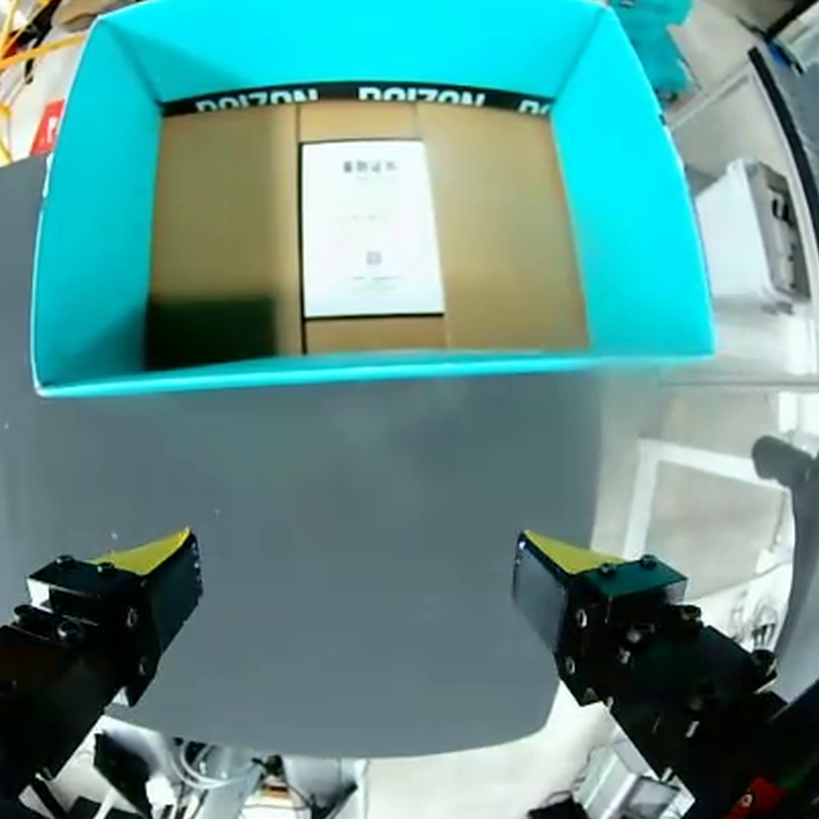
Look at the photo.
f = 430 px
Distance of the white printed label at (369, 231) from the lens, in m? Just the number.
0.34

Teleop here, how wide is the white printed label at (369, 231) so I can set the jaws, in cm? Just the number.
11

